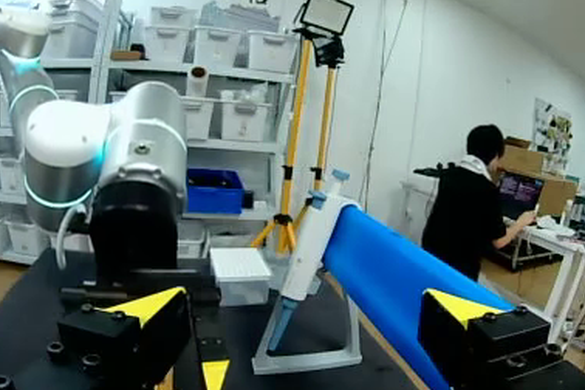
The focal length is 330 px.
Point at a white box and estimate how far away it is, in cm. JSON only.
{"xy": [271, 50], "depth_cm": 178.8}
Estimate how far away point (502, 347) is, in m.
0.055
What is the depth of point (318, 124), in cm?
247.4
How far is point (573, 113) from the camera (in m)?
3.711
